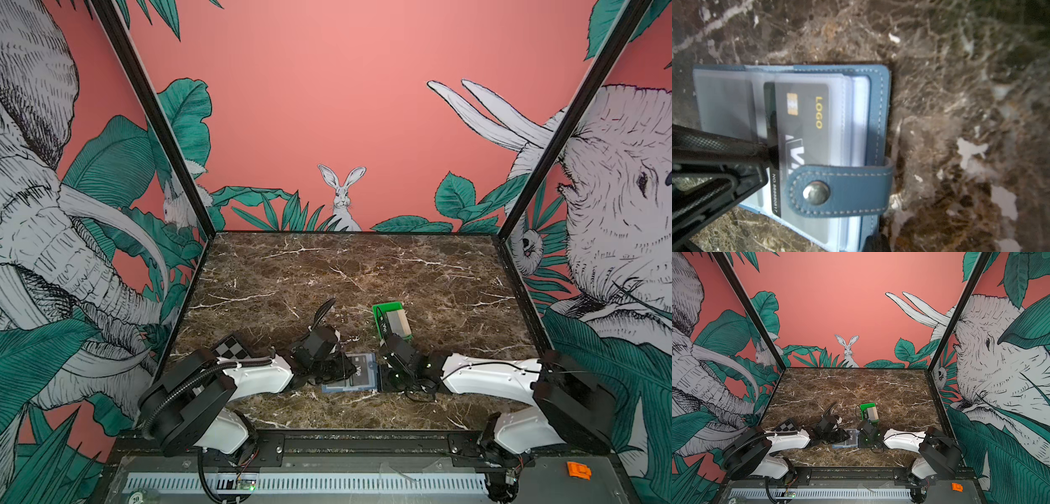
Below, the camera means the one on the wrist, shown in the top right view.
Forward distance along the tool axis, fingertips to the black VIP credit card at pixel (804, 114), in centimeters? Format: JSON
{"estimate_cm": 2.9}

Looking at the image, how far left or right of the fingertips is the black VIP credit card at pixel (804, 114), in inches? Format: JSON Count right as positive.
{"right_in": -1.5}

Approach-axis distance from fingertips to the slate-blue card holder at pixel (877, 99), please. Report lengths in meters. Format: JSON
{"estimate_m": 0.018}

